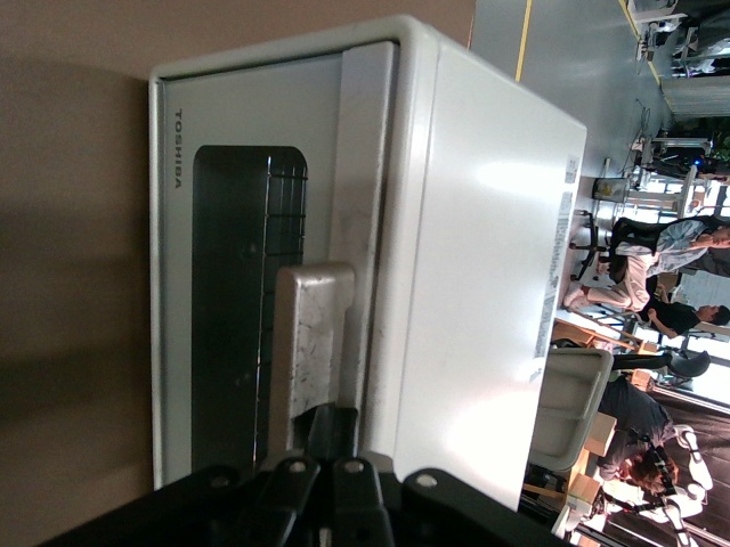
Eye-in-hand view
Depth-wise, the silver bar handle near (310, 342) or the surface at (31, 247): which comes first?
The silver bar handle near (310, 342).
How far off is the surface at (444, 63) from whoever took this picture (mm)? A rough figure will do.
Around 146 mm.
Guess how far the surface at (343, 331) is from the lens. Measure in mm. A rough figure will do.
Around 159 mm.
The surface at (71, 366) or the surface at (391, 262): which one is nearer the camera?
The surface at (391, 262).
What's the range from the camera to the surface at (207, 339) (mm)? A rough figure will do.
Around 266 mm.
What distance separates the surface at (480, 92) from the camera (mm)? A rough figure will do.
Around 167 mm.
